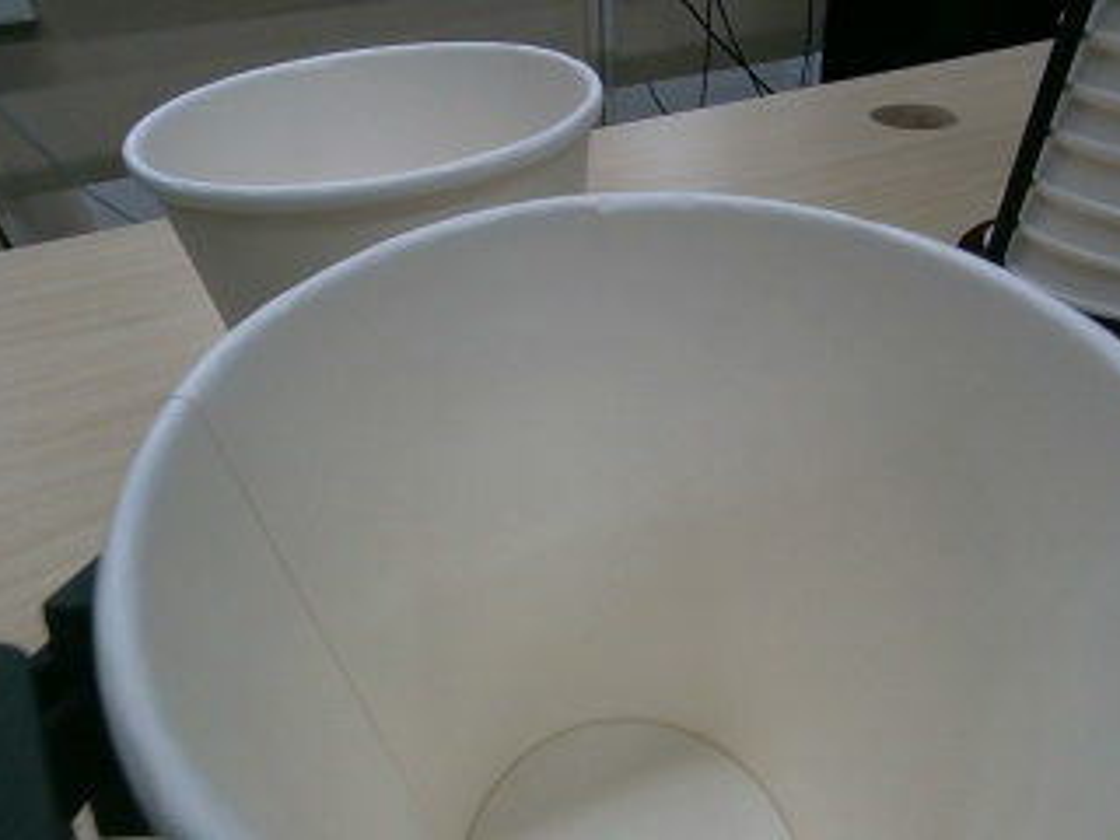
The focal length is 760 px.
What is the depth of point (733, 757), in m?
0.139
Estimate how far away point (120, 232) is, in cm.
38.4
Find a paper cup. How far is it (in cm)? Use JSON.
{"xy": [330, 148], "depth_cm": 17.4}
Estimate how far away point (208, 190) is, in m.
0.110
